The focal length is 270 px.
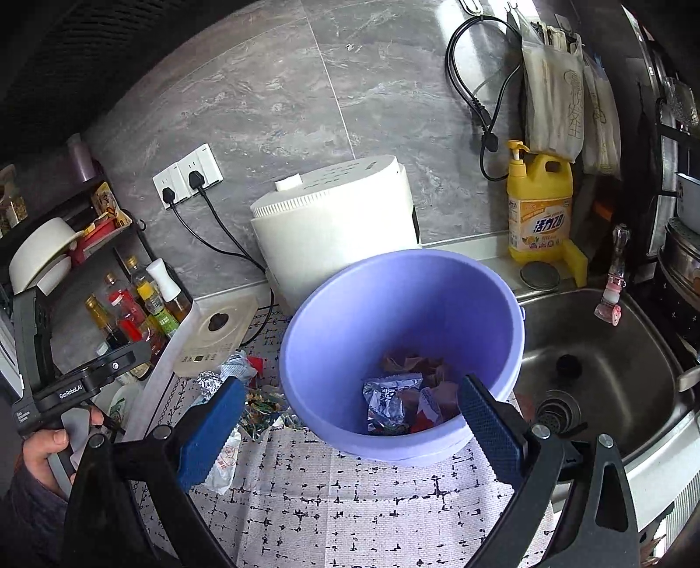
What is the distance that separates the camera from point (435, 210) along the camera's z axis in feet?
1.588

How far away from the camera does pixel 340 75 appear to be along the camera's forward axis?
0.339 metres

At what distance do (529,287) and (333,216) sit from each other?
1.231 feet

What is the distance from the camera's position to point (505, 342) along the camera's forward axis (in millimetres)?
171

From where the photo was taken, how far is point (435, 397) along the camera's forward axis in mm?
259

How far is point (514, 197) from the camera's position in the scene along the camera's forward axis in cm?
38.6

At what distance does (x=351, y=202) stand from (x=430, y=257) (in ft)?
0.311

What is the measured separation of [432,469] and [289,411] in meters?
0.196

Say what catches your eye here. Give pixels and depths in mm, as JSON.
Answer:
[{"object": "purple bucket", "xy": [333, 315], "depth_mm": 277}]

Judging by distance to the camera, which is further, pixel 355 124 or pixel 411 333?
pixel 355 124

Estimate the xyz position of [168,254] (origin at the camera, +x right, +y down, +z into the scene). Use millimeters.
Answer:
(-466, -115, 571)

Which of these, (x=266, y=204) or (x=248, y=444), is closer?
(x=266, y=204)

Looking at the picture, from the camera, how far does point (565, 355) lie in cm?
39.8

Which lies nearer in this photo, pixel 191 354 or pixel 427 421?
pixel 427 421

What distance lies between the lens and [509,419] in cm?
7.2

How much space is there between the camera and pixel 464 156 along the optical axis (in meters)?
0.411

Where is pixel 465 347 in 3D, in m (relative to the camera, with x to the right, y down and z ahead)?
(0.128, 0.053, 0.276)

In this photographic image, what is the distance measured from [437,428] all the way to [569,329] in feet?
1.548
